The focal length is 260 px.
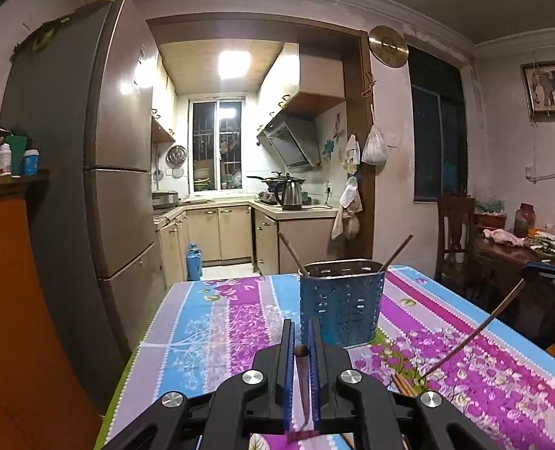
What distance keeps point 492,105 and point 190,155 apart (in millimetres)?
3667

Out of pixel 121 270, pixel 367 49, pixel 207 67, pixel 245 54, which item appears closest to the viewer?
pixel 121 270

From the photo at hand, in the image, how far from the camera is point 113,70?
660 millimetres

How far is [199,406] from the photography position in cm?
6.4

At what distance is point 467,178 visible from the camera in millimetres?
1994

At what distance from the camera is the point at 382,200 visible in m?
1.64

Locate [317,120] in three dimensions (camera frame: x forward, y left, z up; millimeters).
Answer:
(2390, -366, 1031)

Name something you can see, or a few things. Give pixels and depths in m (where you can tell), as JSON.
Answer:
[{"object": "brown chopstick", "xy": [302, 386]}, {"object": "blue perforated holder", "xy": [340, 304], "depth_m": 0.396}, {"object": "floral tablecloth", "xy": [223, 333], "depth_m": 0.479}]

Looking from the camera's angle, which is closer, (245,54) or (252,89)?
(245,54)

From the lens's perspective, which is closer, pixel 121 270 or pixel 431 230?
pixel 121 270

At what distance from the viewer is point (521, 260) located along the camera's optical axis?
777mm

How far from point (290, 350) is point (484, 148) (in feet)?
8.99

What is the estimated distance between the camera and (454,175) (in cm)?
194.8

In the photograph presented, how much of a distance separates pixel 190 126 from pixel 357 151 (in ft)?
8.59

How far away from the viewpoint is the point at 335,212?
186.8 cm

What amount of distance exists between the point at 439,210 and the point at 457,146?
727 mm

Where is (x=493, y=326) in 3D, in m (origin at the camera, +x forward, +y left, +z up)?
(0.401, -0.480, -0.211)

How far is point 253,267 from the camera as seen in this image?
3160mm
